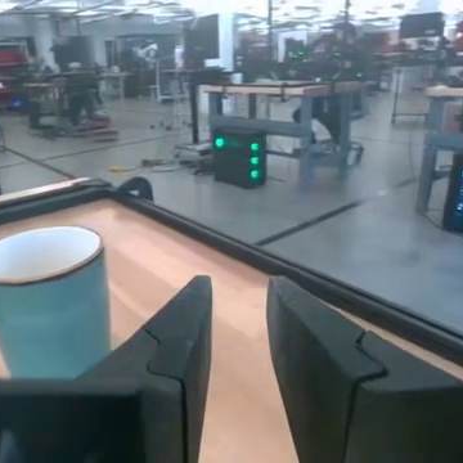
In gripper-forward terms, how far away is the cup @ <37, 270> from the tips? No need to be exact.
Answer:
15 cm
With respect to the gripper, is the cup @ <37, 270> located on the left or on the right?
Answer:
left
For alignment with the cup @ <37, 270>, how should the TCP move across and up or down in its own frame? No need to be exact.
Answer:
left by 12 cm, down by 6 cm
